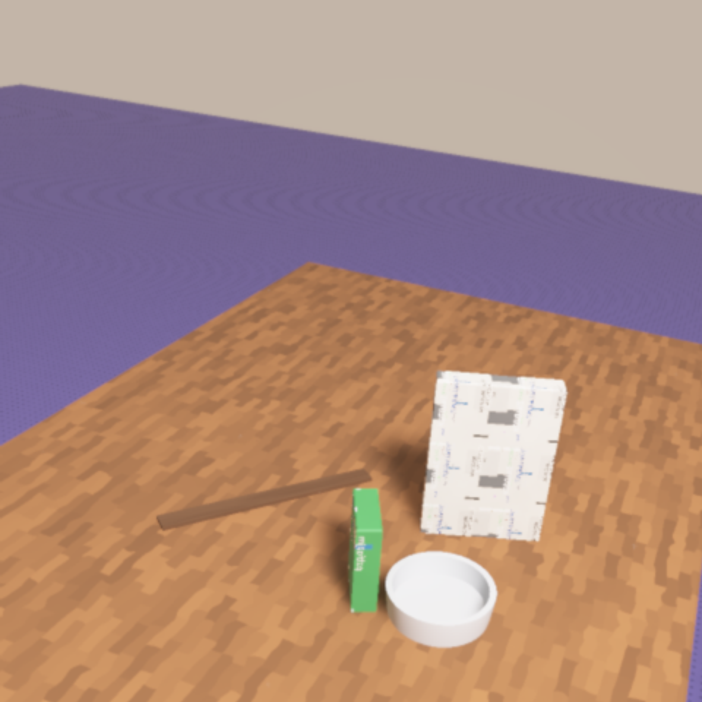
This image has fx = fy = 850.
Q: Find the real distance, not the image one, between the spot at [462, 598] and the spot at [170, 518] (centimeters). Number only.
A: 21.2
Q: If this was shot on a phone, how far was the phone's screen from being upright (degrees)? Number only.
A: 25
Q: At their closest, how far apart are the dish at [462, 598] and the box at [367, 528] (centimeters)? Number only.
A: 0.5
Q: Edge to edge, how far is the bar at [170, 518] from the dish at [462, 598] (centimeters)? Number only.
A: 11.4
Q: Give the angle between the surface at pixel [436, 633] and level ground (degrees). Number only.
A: 84
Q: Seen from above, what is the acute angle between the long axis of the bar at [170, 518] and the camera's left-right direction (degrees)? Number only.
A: 26
